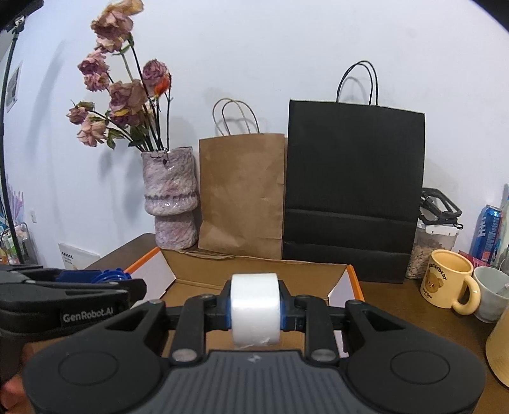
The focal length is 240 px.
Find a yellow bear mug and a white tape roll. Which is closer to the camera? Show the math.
Yellow bear mug: at (446, 281), depth ≈ 30.0 cm
White tape roll: at (253, 294), depth ≈ 10.6 cm
Comparison: 10.6 < 30.0
Closer to the camera: white tape roll
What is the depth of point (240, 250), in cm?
52.1
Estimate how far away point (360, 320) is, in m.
0.073
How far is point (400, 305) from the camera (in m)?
0.340
